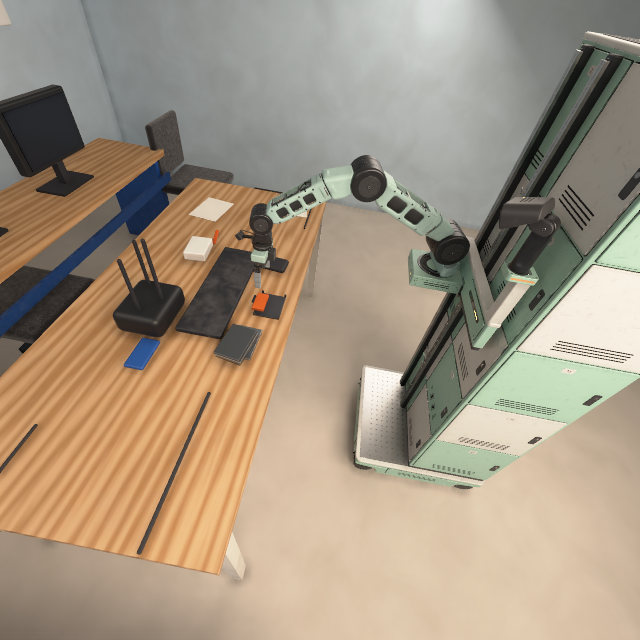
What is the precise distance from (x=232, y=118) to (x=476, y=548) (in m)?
3.76

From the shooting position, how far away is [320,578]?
1.39 metres

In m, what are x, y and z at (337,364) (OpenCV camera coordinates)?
(0.115, 0.292, 2.156)

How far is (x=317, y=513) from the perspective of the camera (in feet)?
5.11

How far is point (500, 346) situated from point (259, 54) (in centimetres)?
312.0

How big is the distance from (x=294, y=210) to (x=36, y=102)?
5.279ft

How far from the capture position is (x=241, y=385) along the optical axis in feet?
3.71

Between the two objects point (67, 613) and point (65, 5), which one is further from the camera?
point (65, 5)

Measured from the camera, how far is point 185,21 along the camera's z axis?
268.6 centimetres

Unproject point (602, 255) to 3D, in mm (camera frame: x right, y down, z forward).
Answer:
(576, -132, 670)

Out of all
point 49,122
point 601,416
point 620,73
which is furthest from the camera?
point 601,416

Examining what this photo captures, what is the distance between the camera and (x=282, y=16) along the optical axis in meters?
2.58

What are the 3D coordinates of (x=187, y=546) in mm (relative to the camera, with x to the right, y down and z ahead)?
(-327, 559, 811)

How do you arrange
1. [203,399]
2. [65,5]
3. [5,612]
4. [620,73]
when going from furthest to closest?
1. [65,5]
2. [5,612]
3. [203,399]
4. [620,73]

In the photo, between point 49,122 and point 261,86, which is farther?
point 261,86

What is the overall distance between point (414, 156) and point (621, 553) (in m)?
3.17

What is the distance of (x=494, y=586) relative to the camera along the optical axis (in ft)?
4.73

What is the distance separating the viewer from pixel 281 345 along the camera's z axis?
126.6 centimetres

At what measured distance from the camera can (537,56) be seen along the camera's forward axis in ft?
8.27

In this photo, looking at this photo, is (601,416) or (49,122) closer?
(49,122)

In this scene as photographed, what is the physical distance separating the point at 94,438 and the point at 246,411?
1.430ft

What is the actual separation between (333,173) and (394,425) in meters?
1.31

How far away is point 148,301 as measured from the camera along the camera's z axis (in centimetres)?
120.8
